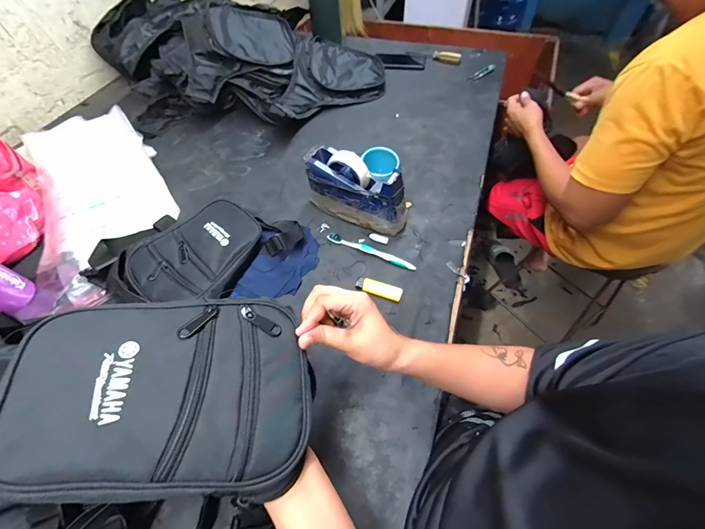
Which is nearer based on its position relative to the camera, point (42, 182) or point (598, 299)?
point (42, 182)

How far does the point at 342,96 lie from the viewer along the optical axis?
0.880 m

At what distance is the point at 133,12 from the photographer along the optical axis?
101.5cm

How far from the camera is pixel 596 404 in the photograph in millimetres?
219

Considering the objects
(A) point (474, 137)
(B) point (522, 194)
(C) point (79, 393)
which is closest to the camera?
(C) point (79, 393)

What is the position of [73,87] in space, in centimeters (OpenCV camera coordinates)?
(-86.0, -54.5, 96.8)

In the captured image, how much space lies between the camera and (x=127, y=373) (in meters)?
0.250

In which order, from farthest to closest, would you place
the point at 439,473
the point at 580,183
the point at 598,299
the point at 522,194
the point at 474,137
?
the point at 598,299 > the point at 522,194 > the point at 474,137 > the point at 580,183 > the point at 439,473

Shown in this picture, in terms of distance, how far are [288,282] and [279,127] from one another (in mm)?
497

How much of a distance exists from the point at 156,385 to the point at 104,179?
65.1 cm

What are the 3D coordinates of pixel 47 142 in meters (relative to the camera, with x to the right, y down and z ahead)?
(-0.723, -0.288, 0.744)

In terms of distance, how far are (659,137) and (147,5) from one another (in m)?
1.470

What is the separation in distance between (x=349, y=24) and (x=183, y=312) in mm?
1758

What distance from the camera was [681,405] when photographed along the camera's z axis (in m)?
0.177

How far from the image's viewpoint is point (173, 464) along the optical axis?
0.232 m

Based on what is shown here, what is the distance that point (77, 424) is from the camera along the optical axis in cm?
22.2

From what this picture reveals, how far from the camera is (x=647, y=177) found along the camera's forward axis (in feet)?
1.832

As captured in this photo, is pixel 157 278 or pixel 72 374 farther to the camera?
pixel 157 278

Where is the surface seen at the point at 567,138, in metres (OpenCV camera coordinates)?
(0.612, -0.359, 0.893)

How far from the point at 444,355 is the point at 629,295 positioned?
5.165 feet

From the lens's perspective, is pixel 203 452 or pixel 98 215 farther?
pixel 98 215

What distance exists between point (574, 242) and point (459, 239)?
38.0 centimetres

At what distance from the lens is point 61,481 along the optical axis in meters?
0.207
